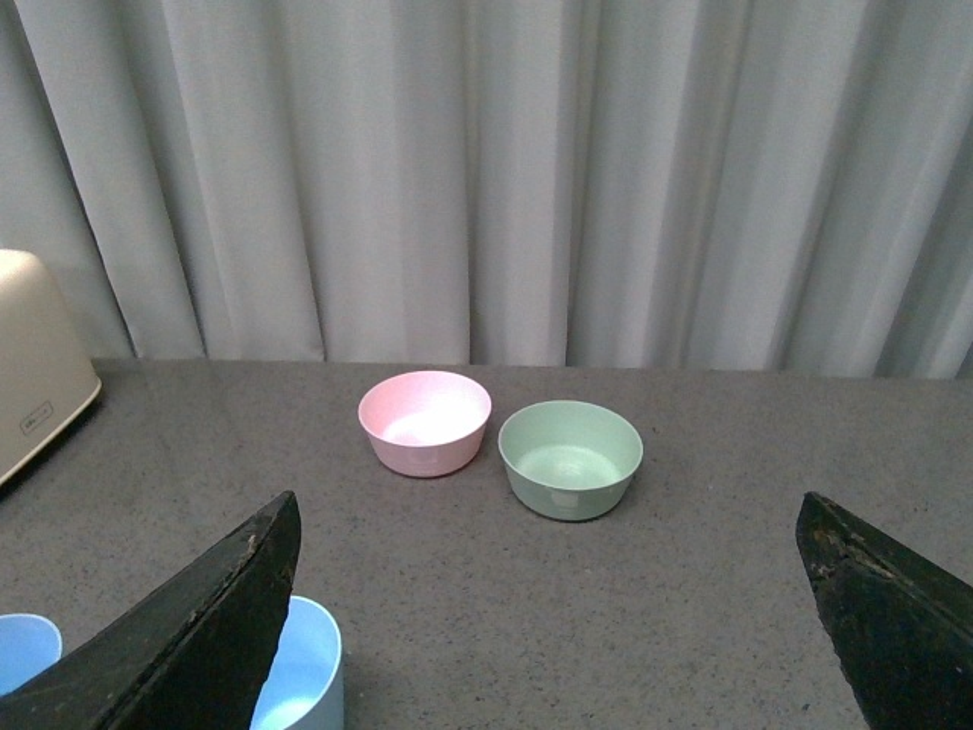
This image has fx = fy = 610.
required lateral move for the blue cup near [292, 685] - Left
required vertical TCP shift to the blue cup near [292, 685], wrist frame - Down 267 mm
tool tip to the blue cup near [292, 685] along axis - 138 mm
